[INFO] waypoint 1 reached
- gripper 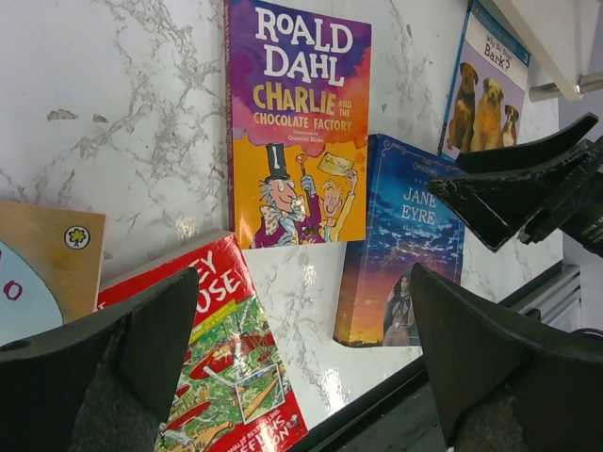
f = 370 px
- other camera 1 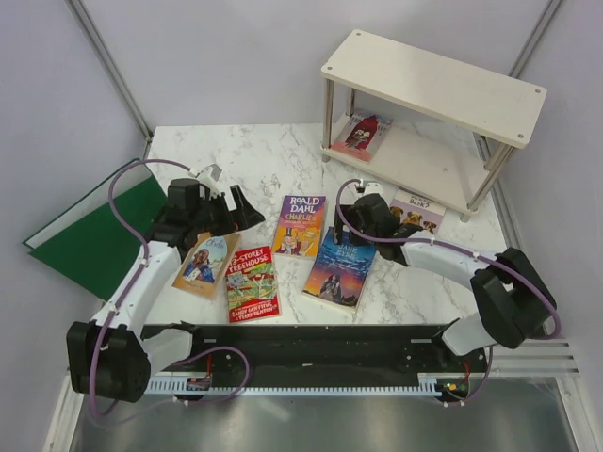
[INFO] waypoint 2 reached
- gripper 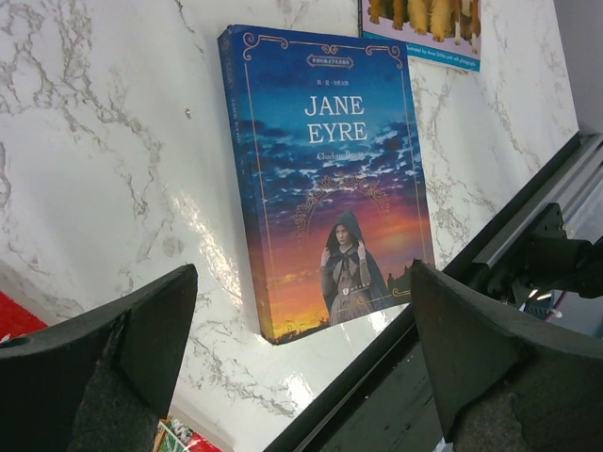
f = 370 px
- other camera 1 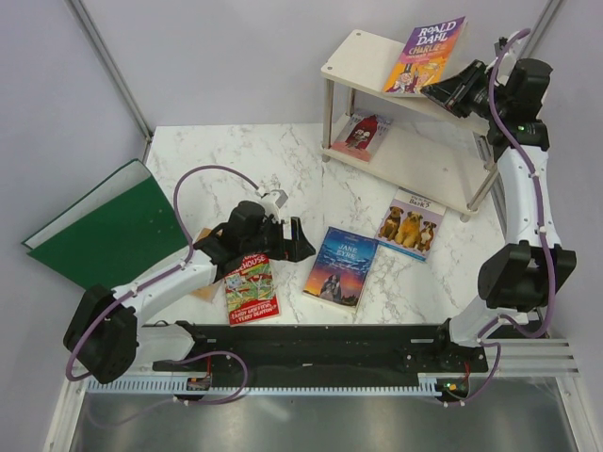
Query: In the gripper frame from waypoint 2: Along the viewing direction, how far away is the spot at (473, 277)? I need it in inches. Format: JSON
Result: {"result_in": 16.4}
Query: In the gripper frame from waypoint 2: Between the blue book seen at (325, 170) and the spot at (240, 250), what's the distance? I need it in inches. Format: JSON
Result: {"result_in": 3.3}
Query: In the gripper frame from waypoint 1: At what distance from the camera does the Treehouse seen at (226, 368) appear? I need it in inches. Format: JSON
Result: {"result_in": 11.1}
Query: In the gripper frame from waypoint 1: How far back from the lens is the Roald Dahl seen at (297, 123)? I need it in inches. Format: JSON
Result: {"result_in": 12.2}
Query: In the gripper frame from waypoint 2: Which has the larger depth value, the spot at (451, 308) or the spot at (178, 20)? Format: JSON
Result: {"result": "spot at (178, 20)"}
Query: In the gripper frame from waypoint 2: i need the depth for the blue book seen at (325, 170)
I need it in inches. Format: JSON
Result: {"result_in": 10.4}
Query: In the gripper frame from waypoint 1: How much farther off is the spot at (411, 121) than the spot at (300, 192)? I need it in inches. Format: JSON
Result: {"result_in": 4.3}
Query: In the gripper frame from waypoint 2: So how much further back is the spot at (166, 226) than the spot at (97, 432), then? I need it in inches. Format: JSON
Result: {"result_in": 6.1}
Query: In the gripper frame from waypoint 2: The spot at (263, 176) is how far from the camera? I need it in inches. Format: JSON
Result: {"result_in": 9.5}
